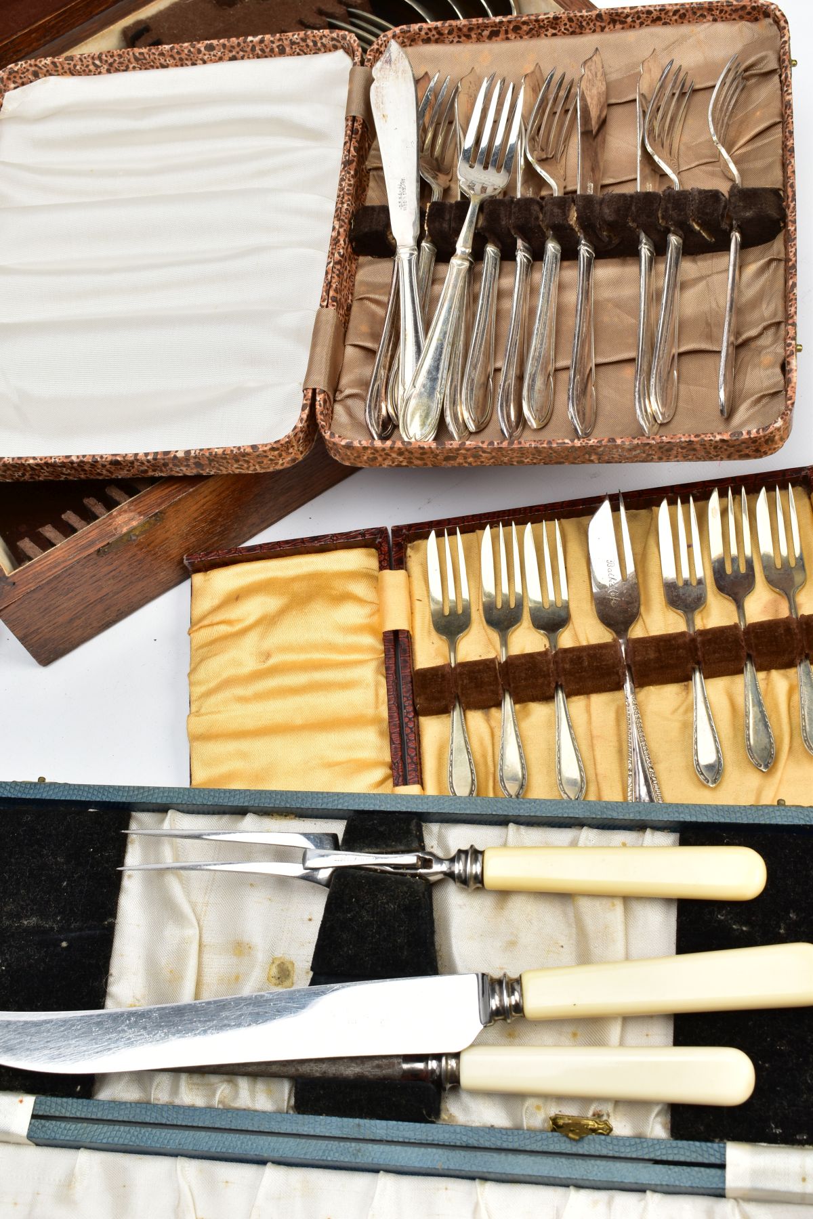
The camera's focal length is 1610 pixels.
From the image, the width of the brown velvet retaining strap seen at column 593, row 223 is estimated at 2.8 cm.
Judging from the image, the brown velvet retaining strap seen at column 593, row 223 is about 20.8 cm long.
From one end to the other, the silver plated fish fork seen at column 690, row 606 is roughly 13.8 cm.
